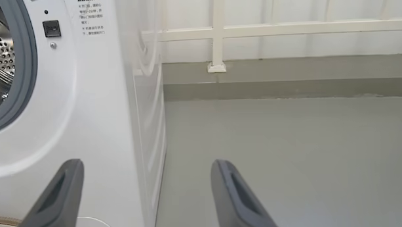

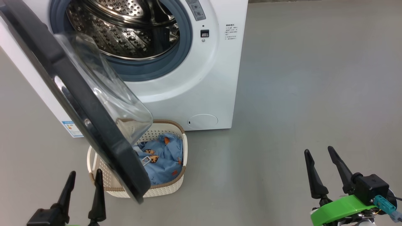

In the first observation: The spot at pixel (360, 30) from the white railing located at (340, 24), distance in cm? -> Approx. 7.0 centimeters.
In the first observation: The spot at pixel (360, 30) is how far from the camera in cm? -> Approx. 120.5 centimeters.
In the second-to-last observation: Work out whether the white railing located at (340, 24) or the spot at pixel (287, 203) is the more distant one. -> The white railing located at (340, 24).
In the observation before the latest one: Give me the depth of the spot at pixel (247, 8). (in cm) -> Approx. 118.9 centimeters.
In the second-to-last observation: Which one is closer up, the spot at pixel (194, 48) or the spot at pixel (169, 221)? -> The spot at pixel (169, 221).
